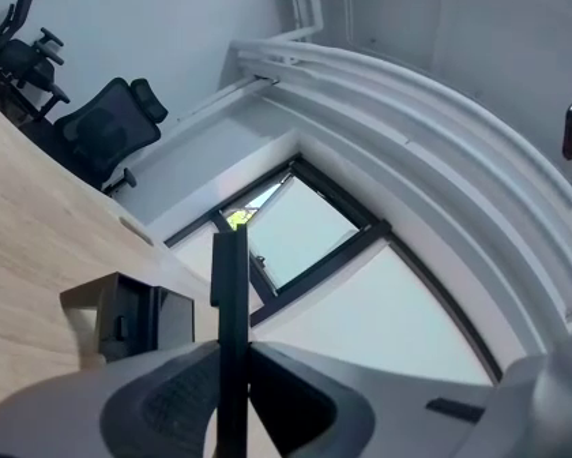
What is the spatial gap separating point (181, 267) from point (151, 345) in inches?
17.98

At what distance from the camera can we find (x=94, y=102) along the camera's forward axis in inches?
30.67

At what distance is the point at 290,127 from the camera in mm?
1567

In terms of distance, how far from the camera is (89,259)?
7.56 inches

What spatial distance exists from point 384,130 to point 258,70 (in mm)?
1279

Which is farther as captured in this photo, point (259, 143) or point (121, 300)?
point (259, 143)

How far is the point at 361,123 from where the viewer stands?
1.333 meters

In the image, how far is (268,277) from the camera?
5.127ft

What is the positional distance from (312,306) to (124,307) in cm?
120.4

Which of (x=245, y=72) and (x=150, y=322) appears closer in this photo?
(x=150, y=322)

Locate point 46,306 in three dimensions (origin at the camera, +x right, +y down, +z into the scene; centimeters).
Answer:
(-21.2, 7.0, 9.9)

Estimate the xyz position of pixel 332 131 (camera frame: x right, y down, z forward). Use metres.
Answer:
(0.364, -0.710, 1.489)

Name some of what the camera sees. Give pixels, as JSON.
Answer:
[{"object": "thin black handset", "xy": [230, 306]}]

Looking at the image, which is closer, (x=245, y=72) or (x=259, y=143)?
(x=259, y=143)

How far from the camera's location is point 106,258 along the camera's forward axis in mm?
232

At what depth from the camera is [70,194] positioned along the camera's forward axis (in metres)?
0.212

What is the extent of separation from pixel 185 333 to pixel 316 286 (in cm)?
110.3

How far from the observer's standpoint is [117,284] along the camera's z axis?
123mm
